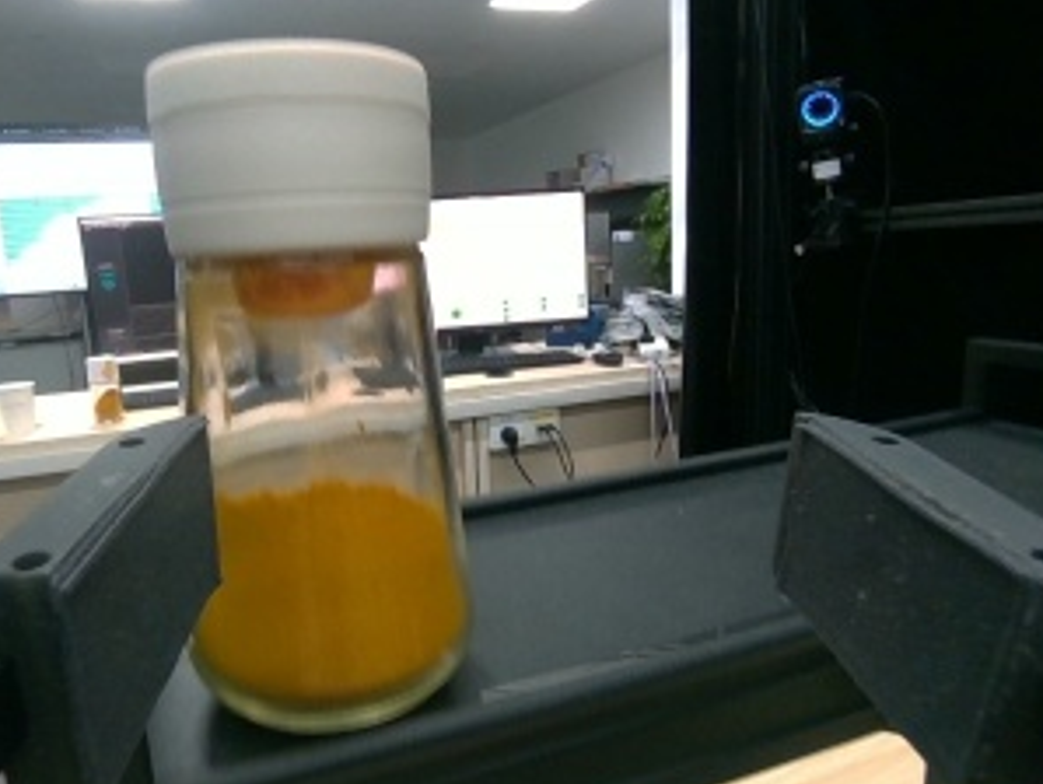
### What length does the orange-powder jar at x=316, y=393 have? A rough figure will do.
I'd guess 121 mm.

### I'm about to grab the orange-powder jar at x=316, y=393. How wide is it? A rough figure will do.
I'd say 47 mm.

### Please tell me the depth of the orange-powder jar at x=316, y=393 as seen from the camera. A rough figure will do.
135 mm.

